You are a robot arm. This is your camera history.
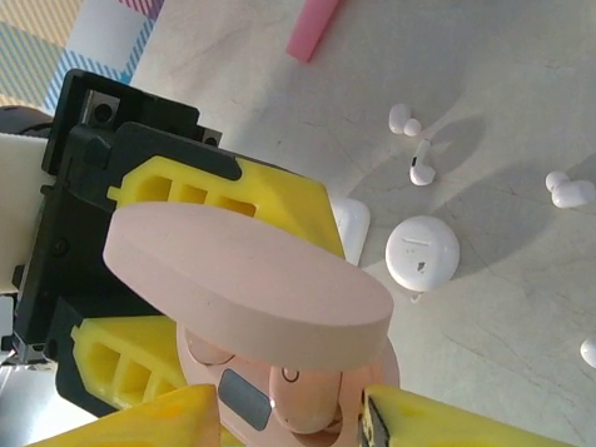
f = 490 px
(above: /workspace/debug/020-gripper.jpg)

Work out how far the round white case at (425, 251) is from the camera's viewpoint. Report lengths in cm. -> 31.5 centimetres
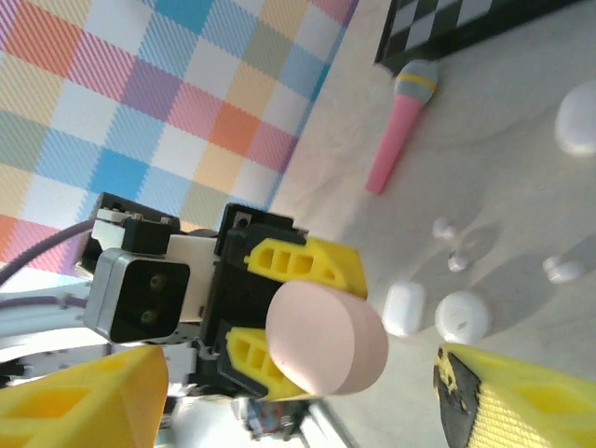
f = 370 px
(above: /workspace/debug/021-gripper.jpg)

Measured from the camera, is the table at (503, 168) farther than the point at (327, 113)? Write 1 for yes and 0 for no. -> 0
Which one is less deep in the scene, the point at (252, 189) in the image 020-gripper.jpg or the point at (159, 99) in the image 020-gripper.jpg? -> the point at (252, 189) in the image 020-gripper.jpg
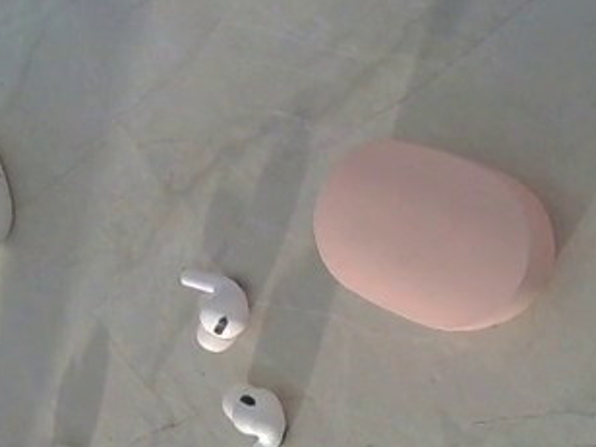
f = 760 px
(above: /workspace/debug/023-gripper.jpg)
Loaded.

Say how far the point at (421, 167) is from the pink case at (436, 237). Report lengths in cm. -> 1.7 centimetres
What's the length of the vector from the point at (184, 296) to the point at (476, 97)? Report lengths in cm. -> 12.0 centimetres
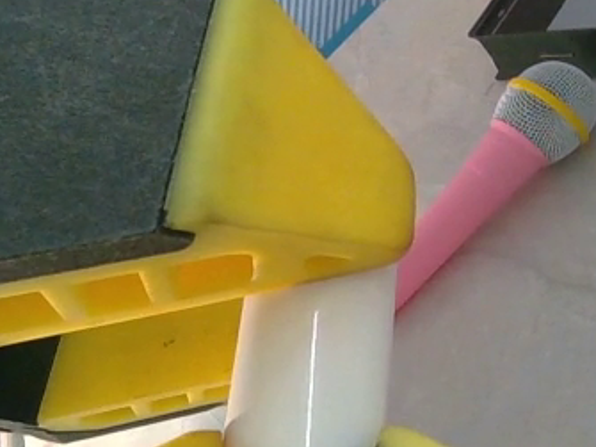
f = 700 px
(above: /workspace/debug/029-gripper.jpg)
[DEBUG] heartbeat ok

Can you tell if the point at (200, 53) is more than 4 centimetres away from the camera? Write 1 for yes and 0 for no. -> 1
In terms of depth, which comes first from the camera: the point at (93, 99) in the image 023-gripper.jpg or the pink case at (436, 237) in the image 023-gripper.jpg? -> the pink case at (436, 237) in the image 023-gripper.jpg
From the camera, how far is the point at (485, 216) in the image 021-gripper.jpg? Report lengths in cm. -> 36.9 centimetres
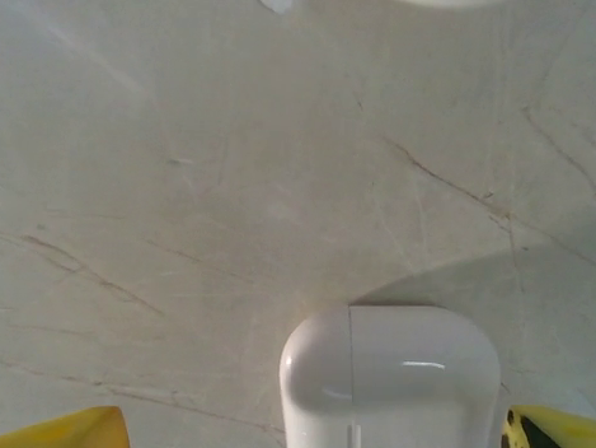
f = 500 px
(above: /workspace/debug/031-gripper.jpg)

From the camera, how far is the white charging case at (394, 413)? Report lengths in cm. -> 10.0 centimetres
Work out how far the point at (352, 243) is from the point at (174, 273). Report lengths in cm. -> 3.8 centimetres
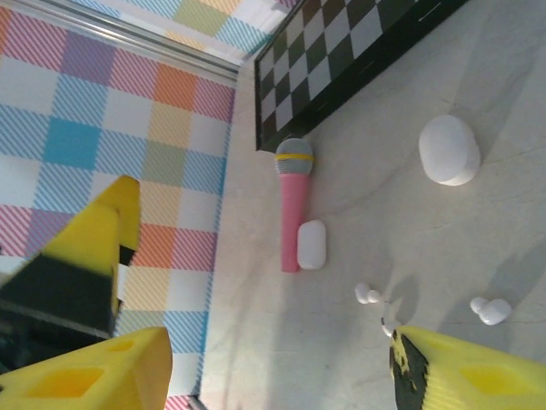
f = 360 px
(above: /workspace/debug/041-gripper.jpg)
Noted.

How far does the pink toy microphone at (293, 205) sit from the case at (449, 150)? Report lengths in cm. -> 22.1 centimetres
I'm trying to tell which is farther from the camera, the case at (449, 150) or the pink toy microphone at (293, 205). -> the pink toy microphone
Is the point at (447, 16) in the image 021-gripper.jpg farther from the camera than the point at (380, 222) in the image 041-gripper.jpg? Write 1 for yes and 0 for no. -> 1
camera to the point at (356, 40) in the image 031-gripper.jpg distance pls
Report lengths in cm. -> 8.1 centimetres
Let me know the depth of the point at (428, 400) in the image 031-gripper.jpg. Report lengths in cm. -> 9.9 centimetres
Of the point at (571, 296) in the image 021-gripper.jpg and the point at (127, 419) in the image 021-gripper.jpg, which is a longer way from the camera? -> the point at (571, 296) in the image 021-gripper.jpg
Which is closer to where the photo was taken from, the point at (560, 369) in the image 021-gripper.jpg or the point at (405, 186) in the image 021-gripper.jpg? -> the point at (560, 369) in the image 021-gripper.jpg
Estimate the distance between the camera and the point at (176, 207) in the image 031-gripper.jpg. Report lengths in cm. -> 9.8 centimetres
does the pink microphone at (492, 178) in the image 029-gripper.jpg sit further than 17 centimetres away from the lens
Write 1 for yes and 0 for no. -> 1
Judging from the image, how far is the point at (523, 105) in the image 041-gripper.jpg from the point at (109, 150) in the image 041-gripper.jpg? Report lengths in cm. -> 68.2 centimetres
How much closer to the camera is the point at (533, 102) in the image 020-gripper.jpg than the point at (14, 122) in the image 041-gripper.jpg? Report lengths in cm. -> 33.0 centimetres
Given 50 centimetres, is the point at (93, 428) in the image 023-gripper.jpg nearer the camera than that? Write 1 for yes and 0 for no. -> 1
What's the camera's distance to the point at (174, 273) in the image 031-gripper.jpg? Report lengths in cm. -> 10.6 centimetres
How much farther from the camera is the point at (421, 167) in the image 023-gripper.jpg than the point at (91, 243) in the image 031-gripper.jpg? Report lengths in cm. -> 8.1 centimetres
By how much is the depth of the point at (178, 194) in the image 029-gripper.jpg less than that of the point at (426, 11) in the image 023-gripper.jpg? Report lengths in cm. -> 14.4 centimetres
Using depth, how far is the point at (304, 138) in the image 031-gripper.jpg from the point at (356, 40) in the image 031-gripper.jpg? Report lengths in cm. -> 1.8 centimetres
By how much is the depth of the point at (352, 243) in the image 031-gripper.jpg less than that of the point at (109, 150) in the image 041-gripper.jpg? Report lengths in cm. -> 61.3 centimetres
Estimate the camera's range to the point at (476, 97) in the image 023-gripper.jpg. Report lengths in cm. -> 20.5 centimetres
